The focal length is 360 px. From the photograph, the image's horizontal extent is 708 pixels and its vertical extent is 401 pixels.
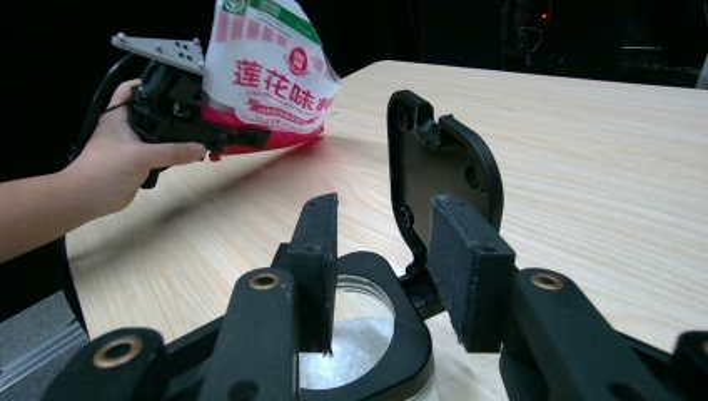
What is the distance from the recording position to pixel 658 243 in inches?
9.86

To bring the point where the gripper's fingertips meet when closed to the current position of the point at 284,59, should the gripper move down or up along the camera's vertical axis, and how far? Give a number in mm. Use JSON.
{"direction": "up", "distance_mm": 141}

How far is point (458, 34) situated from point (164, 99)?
1441 millimetres

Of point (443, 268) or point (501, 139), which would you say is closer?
point (443, 268)

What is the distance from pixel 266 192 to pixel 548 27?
1.87m

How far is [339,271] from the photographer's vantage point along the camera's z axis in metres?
0.18

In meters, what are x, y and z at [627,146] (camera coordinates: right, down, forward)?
(0.261, -0.051, 0.343)

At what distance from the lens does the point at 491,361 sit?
0.21 metres

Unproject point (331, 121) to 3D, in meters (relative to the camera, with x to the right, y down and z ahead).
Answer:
(-0.032, -0.117, 0.538)

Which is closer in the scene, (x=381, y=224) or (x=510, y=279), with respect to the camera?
(x=510, y=279)

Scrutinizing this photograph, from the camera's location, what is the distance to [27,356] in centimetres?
114.3

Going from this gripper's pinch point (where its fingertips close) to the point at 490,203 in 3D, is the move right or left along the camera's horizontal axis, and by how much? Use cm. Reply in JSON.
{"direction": "right", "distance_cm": 2.2}

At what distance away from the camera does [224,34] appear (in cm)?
31.1

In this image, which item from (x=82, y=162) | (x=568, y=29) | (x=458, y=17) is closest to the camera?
(x=82, y=162)

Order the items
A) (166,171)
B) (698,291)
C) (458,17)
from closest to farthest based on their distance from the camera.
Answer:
(698,291), (166,171), (458,17)

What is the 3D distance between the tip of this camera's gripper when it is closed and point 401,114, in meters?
0.05

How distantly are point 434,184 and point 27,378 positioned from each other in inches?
57.95

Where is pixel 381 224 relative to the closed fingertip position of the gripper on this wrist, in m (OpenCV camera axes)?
(0.016, 0.016, 0.215)

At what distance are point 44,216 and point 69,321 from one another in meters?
1.23

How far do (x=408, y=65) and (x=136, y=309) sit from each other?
1.856ft

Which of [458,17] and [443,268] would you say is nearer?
[443,268]

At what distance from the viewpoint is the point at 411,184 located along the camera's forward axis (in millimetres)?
159

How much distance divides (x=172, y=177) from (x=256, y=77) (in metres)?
0.24

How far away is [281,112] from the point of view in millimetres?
382

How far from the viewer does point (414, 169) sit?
147 mm

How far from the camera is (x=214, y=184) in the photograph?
458 mm

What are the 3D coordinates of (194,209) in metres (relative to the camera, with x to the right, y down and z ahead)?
(-0.184, 0.011, 0.420)
